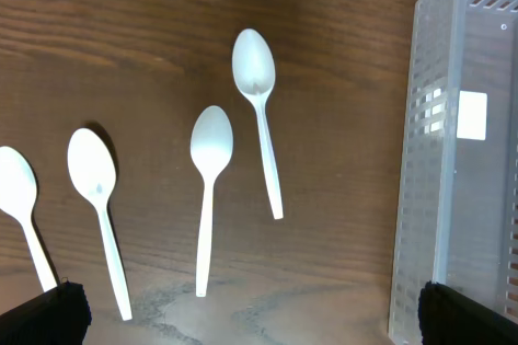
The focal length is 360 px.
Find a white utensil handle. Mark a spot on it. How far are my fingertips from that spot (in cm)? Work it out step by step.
Where the fingertips would meet: at (245, 303), depth ≈ 9.5 cm
White utensil handle: at (118, 280), depth ≈ 30.9 cm
Forward = object depth - fingertip depth = 30.9 - 9.5 = 21.4 cm
Right of the fingertips ≈ -11.3 cm
Down from the fingertips ≈ 5.7 cm
Total distance = sqrt(forward^2 + right^2 + down^2) = sqrt(21.4^2 + (-11.3)^2 + 5.7^2) = 24.9 cm
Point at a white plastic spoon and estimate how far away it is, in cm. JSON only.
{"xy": [210, 139], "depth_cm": 31.5}
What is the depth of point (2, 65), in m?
0.31
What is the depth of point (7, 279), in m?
0.30
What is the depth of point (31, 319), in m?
0.07
